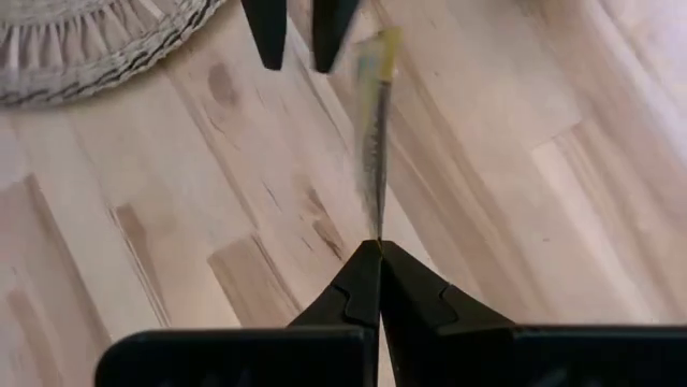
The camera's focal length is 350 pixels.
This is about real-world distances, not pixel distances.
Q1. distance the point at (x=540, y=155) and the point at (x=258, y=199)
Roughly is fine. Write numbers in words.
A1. Nineteen centimetres

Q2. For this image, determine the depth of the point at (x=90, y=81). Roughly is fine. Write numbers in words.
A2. Twenty-five centimetres

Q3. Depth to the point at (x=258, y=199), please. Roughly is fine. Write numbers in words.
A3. Twenty-four centimetres

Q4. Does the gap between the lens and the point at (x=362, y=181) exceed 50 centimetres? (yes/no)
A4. No

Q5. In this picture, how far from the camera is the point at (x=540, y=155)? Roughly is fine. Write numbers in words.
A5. Twenty-two centimetres

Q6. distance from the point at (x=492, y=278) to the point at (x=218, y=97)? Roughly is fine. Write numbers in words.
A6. Twenty-two centimetres

